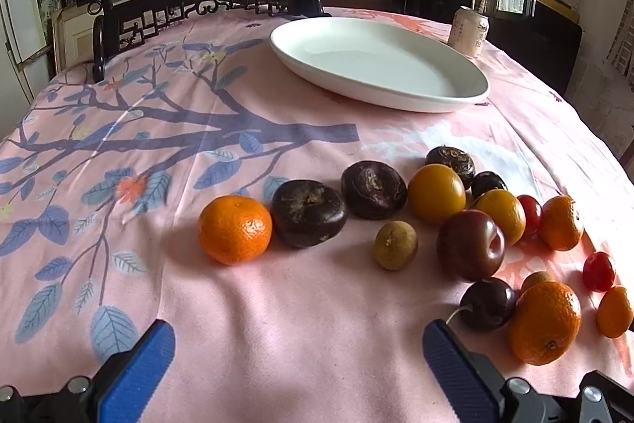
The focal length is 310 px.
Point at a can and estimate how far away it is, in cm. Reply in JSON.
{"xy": [469, 27], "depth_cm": 36.8}
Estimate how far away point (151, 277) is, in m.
0.152
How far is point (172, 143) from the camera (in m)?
0.223
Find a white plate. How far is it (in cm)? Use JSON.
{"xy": [367, 60], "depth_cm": 32.6}
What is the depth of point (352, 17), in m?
0.492
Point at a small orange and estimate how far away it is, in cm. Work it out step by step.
Position in the image: (235, 226)
Edge pixels: (197, 229), (272, 229)
Size in pixels = 272 - 197 = 75 px
True size ≈ 3.7 cm
Distance from the camera = focal length · true size / size in pixels = 310 · 3.7 / 75 = 15.3 cm
